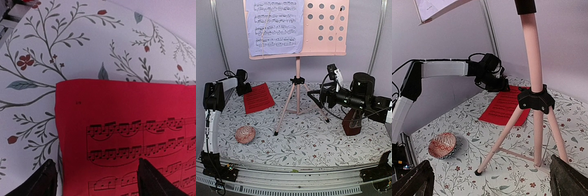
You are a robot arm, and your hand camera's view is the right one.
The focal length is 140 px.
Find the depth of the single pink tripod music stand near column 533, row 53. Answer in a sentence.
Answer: The camera's distance to the single pink tripod music stand near column 533, row 53 comes out to 17.2cm.
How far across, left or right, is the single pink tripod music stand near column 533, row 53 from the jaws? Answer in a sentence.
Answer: For the fingers to line up with the single pink tripod music stand near column 533, row 53, the hand should shift 5.8cm to the right.
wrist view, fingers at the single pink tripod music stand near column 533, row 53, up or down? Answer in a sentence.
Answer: Going by the hand-eye camera, the hand must shift toward the single pink tripod music stand near column 533, row 53 up.
